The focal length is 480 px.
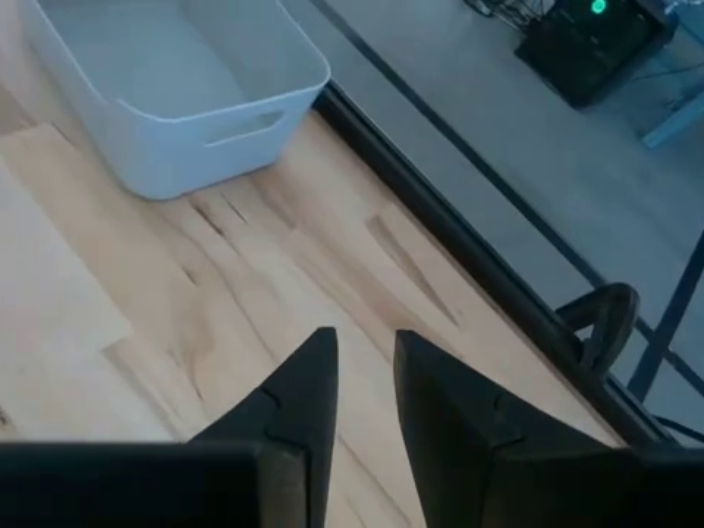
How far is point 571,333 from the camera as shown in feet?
1.23

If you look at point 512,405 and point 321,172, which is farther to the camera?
point 321,172

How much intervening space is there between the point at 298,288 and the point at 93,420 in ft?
0.47

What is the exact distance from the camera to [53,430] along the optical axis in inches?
8.68

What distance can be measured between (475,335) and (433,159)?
5.513ft

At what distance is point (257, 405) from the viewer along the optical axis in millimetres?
67

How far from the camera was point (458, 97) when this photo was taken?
227.6cm

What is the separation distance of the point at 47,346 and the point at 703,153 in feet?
11.75

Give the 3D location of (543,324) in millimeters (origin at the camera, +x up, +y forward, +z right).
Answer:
(-45, 366, 142)

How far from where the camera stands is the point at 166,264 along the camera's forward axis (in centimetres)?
28.7

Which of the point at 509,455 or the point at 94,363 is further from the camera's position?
the point at 94,363

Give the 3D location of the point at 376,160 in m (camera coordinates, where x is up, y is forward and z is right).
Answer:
(0.085, 0.397, 0.019)

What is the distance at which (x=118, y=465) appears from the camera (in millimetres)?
34

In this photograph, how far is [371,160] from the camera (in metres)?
0.40

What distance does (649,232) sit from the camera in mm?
2291

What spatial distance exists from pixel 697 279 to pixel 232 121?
8.400 feet

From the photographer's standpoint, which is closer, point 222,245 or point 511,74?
point 222,245

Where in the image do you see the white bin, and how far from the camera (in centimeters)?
(167, 81), 36.0 centimeters
